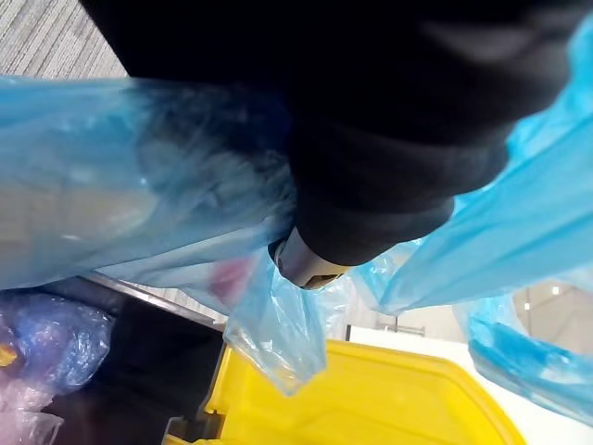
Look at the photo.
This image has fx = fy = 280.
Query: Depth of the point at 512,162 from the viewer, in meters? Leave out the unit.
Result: 0.136
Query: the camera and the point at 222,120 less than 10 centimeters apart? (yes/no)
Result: Yes
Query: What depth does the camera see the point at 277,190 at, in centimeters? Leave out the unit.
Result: 9.6
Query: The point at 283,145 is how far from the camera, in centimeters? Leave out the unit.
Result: 8.9
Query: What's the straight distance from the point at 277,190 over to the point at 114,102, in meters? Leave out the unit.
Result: 0.056
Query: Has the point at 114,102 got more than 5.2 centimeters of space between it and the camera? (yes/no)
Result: Yes
